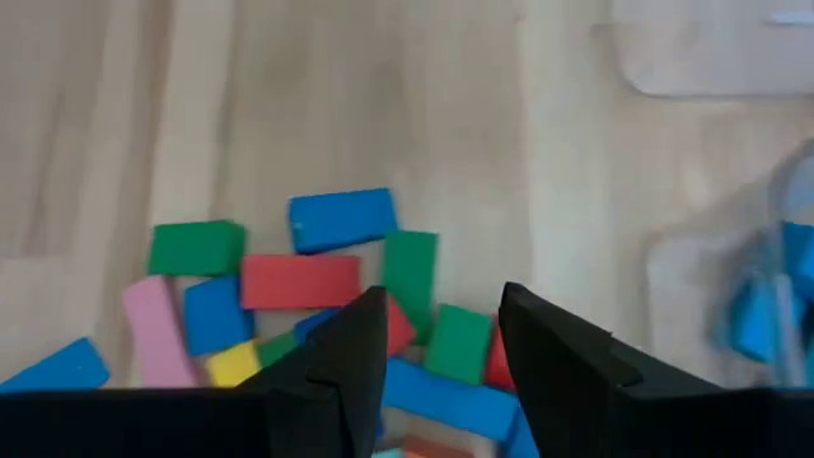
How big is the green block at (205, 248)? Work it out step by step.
Actual size ≈ 5.6 cm
Edge pixels: (151, 248), (244, 248)
Apparent size = 244 - 151 = 93 px
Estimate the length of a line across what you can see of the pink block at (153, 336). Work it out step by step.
Actual size ≈ 2.5 cm
Edge pixels: (135, 342), (178, 329)
Apparent size = sqrt((178 - 135)^2 + (342 - 329)^2) = 45 px
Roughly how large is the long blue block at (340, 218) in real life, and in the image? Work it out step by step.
Actual size ≈ 6.0 cm
Edge pixels: (291, 227), (394, 210)
Apparent size = sqrt((394 - 291)^2 + (227 - 210)^2) = 104 px
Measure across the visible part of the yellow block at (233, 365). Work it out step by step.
Actual size ≈ 2.7 cm
Edge pixels: (211, 375), (257, 356)
Apparent size = sqrt((257 - 211)^2 + (375 - 356)^2) = 50 px
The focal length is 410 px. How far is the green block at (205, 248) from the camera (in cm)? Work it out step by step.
Distance from the camera = focal length * actual size / apparent size = 410 * 5.6 / 93 = 24.7 cm
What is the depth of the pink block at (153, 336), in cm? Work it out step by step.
Distance from the camera = focal length * actual size / apparent size = 410 * 2.5 / 45 = 22.8 cm
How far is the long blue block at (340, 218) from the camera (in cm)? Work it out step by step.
Distance from the camera = focal length * actual size / apparent size = 410 * 6.0 / 104 = 23.7 cm
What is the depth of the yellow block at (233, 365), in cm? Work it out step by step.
Distance from the camera = focal length * actual size / apparent size = 410 * 2.7 / 50 = 22.1 cm
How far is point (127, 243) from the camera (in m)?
0.25
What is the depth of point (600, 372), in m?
0.06
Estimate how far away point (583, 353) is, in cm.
6.9
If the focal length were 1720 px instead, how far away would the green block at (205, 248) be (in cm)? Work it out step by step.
Distance from the camera = focal length * actual size / apparent size = 1720 * 5.6 / 93 = 103.6 cm
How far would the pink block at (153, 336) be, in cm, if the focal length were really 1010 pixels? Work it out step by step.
Distance from the camera = focal length * actual size / apparent size = 1010 * 2.5 / 45 = 56.1 cm
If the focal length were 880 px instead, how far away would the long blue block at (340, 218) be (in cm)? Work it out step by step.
Distance from the camera = focal length * actual size / apparent size = 880 * 6.0 / 104 = 50.8 cm
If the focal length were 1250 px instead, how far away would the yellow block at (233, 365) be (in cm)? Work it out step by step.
Distance from the camera = focal length * actual size / apparent size = 1250 * 2.7 / 50 = 67.5 cm
